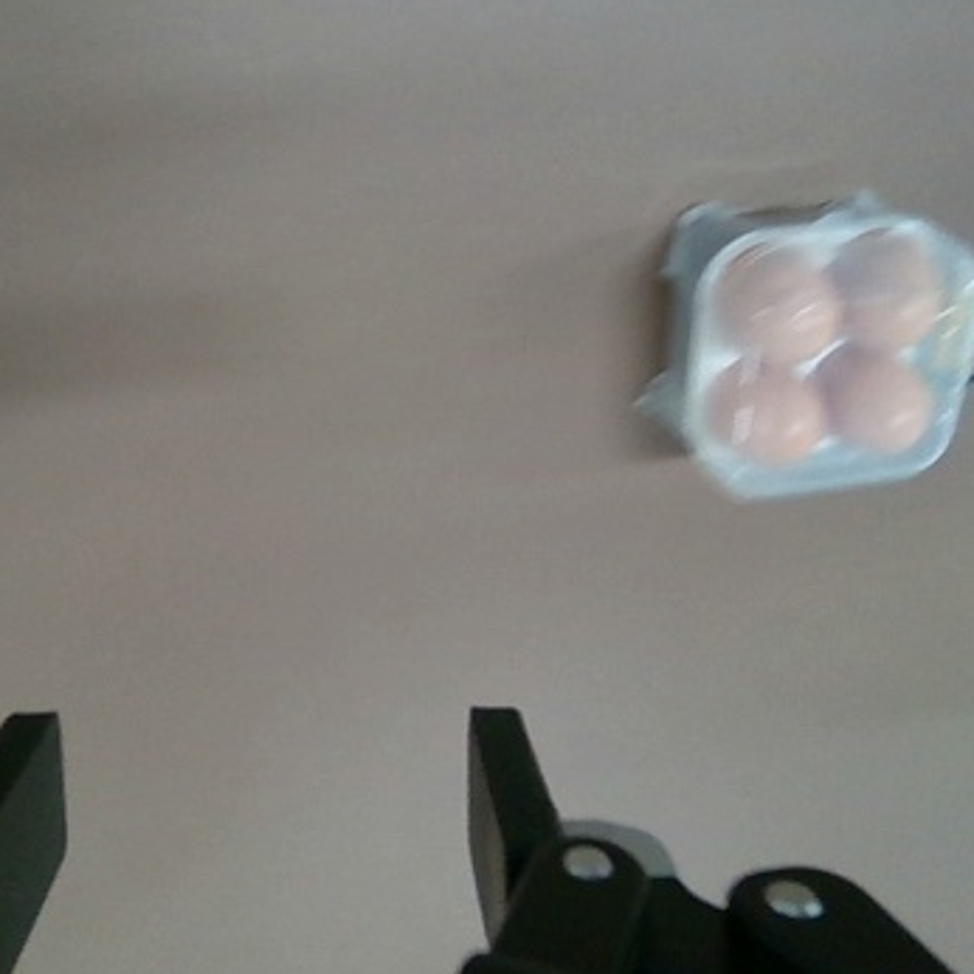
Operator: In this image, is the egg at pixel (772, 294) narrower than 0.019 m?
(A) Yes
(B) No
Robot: B
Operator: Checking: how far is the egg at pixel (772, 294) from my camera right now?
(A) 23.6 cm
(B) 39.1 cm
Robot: B
